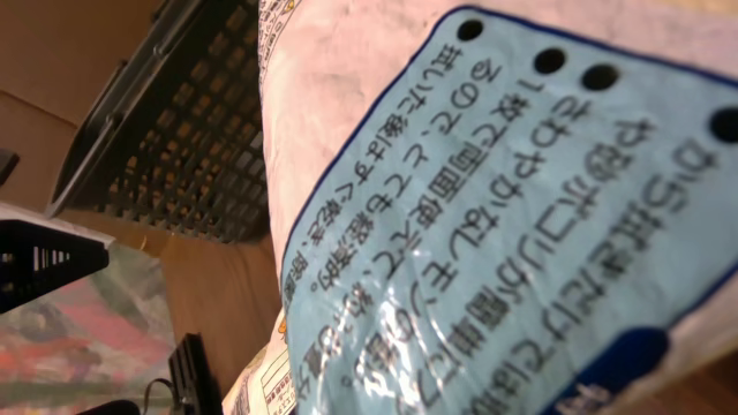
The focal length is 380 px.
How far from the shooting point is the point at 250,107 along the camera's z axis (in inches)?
19.37

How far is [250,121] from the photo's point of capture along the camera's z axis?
502mm

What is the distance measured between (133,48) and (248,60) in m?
0.41

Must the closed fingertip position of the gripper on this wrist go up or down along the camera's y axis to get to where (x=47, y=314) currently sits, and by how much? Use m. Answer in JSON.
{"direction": "down", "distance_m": 0.218}

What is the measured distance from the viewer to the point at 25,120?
67.6 cm

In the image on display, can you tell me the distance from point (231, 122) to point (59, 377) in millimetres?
923

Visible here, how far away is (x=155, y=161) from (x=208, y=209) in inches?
4.04

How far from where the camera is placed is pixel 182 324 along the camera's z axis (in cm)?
69.6

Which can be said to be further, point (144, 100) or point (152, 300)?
point (152, 300)

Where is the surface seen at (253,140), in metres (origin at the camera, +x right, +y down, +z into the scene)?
(-0.156, -0.091, 0.517)

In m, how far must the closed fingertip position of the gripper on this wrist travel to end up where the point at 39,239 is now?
0.31

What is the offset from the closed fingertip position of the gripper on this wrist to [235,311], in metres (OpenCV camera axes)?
(-0.209, 0.136, 0.505)

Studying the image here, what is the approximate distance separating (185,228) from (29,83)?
42.9 cm

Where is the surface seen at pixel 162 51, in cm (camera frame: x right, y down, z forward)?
(-22.6, -17.1, 41.1)

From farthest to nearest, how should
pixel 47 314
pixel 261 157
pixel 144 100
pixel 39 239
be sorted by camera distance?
pixel 47 314 → pixel 261 157 → pixel 144 100 → pixel 39 239

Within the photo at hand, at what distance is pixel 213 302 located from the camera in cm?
65.5

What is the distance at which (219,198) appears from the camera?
54.1cm

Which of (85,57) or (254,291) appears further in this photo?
(85,57)

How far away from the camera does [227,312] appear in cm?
61.4

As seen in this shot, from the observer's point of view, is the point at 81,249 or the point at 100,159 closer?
the point at 81,249

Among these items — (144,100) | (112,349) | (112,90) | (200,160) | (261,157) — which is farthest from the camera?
(112,349)

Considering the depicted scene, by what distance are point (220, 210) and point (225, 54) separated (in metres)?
0.22

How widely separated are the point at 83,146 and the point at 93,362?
25.62 inches

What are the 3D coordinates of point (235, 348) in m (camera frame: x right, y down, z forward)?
(-0.195, 0.215, 0.560)

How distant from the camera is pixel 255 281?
0.60m

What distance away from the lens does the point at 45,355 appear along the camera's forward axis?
90.1 cm
